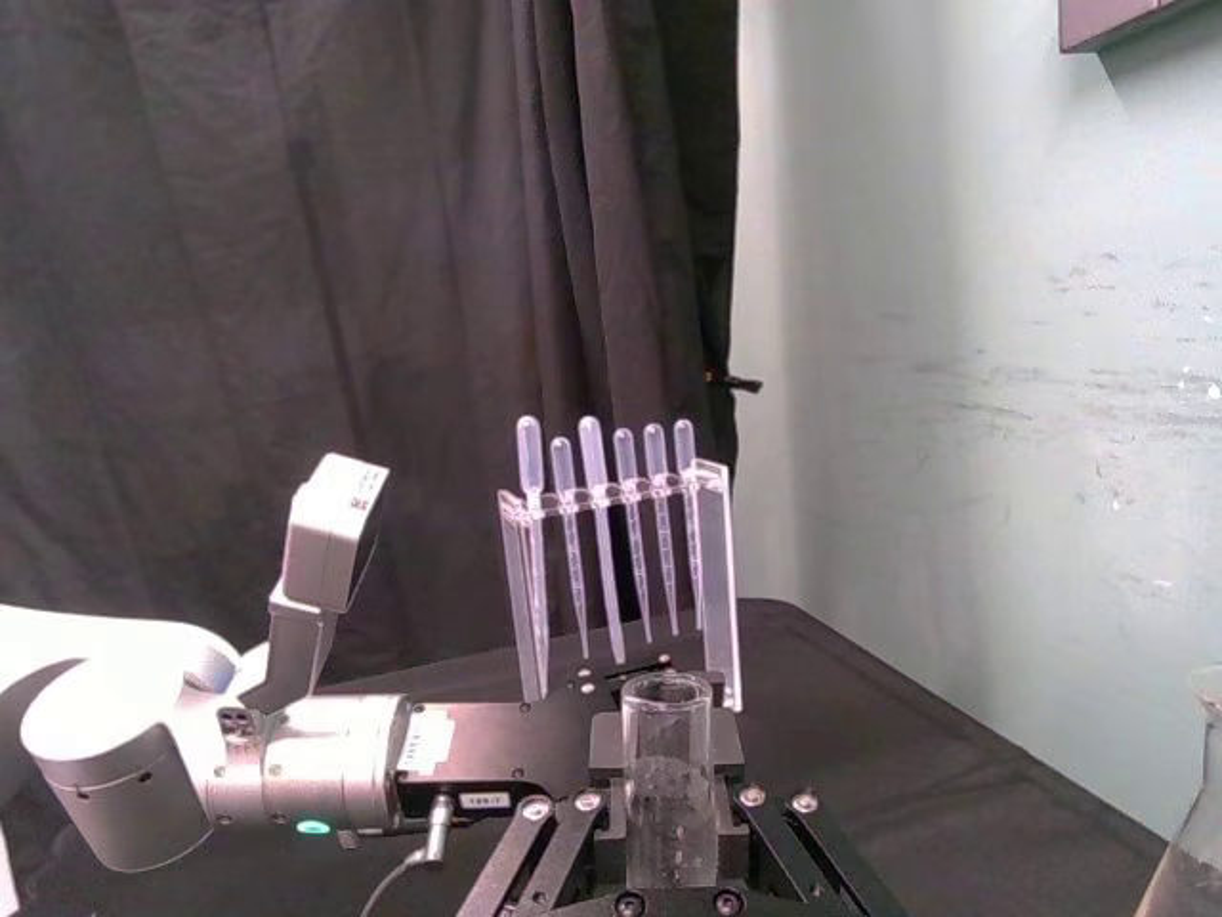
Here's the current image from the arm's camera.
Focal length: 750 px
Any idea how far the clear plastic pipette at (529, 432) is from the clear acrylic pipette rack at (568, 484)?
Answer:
Straight-line distance, the clear plastic pipette at (529, 432) to the clear acrylic pipette rack at (568, 484): 5.1 centimeters.
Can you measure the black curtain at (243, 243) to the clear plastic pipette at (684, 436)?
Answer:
Measured point to point, the black curtain at (243, 243) and the clear plastic pipette at (684, 436) are 84.6 centimeters apart.
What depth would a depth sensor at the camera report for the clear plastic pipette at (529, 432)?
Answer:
The camera sees the clear plastic pipette at (529, 432) at a depth of 49.3 centimeters.
